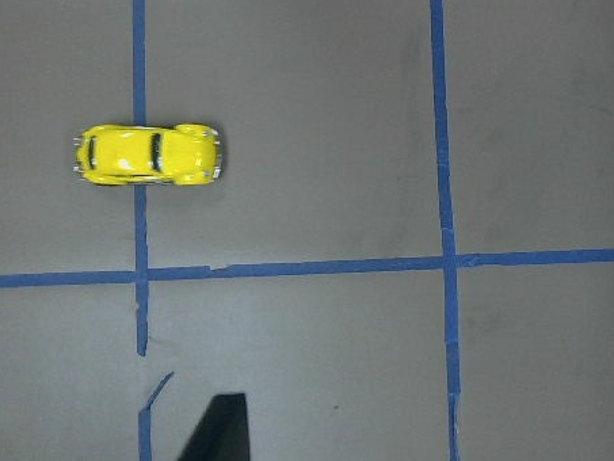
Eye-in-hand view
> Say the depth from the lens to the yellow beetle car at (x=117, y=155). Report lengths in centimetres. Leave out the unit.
47.8
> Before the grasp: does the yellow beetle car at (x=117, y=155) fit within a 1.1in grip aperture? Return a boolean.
false
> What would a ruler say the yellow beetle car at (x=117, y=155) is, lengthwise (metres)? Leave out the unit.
0.110
